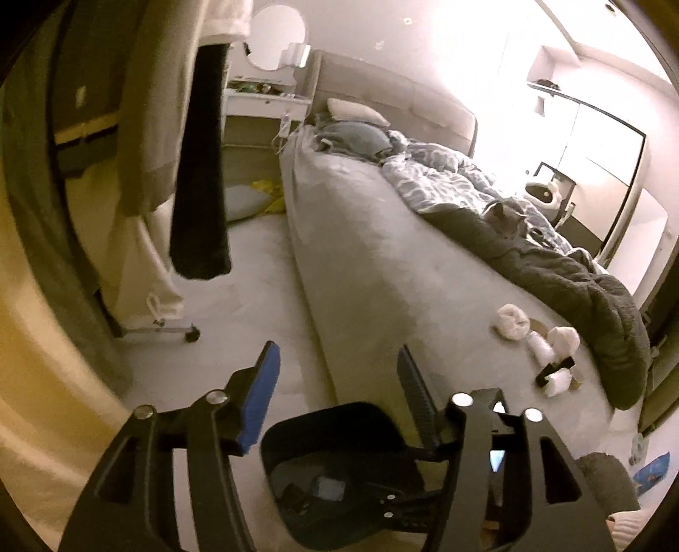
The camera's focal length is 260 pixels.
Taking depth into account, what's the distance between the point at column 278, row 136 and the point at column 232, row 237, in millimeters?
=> 700
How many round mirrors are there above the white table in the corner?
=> There is one round mirror.
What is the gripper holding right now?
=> The gripper does not appear to be holding anything.
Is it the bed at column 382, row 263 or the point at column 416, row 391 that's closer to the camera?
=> point at column 416, row 391
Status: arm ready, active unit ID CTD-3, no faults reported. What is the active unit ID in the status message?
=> CTD-3
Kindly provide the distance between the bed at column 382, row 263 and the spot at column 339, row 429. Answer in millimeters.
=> 333
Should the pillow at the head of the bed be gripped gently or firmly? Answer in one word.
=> Gently
